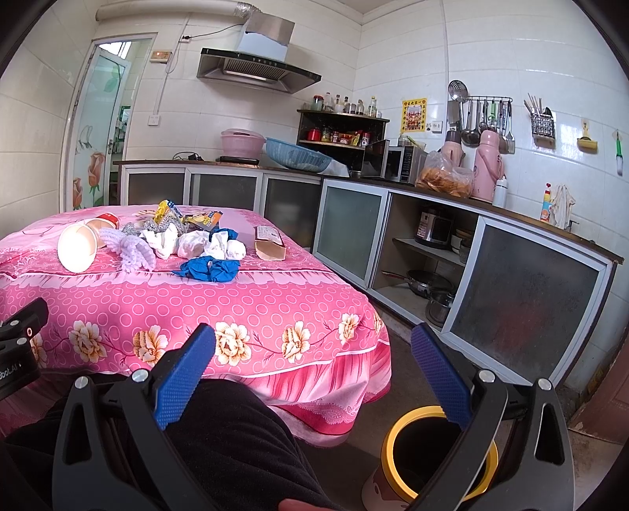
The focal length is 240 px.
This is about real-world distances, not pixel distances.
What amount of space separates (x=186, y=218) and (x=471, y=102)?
1763 mm

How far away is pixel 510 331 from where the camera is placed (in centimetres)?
67.1

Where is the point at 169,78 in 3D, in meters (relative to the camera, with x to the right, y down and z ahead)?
(-1.174, -1.435, 1.285)

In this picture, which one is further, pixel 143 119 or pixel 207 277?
pixel 143 119

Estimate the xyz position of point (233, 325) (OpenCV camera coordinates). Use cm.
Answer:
(-9.0, 7.8, 25.3)

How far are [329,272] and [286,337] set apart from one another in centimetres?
18.3

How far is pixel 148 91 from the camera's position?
124.1cm

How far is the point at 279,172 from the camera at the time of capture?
59.83 inches

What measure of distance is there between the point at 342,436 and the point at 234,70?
223.2cm

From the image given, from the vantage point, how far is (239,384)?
0.800 feet

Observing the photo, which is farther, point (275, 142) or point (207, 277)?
point (275, 142)

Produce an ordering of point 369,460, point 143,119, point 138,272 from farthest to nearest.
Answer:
point 143,119
point 369,460
point 138,272

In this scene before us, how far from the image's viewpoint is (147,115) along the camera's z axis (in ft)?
4.35

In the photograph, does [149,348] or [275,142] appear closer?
[149,348]

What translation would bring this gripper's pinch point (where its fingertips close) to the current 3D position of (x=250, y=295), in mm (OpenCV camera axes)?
(-82, 14, 166)

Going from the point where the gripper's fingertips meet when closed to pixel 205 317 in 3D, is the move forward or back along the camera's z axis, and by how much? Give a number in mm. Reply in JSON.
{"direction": "forward", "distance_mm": 111}

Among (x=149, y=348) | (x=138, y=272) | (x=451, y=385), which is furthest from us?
(x=138, y=272)

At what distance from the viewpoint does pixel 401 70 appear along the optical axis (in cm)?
156.8

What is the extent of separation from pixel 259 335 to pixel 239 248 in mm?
141

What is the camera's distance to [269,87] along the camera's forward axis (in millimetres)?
1713

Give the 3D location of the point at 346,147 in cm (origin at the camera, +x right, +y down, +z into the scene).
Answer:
(28.9, -96.8, 199.0)

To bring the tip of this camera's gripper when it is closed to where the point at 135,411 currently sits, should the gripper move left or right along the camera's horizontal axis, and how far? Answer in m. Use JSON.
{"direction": "left", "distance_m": 0.053}

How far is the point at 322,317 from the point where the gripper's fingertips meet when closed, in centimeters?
19.3

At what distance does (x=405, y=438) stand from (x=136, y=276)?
2.028 ft

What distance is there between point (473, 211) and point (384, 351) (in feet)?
2.37

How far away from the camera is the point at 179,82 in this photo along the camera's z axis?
134.8cm

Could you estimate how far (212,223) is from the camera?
0.48m
